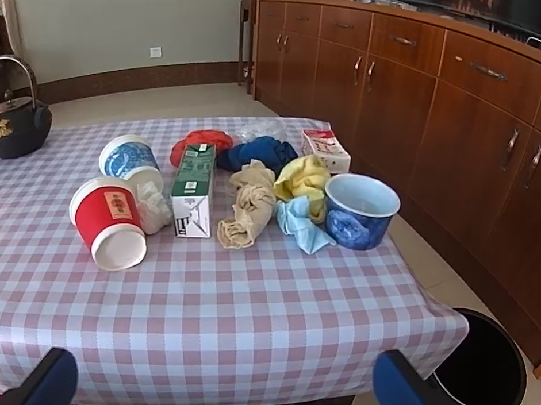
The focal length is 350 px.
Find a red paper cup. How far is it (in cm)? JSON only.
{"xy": [102, 208], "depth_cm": 32.0}
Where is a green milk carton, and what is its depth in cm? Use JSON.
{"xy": [191, 192], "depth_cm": 34.4}
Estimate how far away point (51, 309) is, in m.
0.293
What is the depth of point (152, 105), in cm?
225.0
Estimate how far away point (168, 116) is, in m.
2.063
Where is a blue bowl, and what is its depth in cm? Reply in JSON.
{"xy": [364, 195], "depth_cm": 38.7}
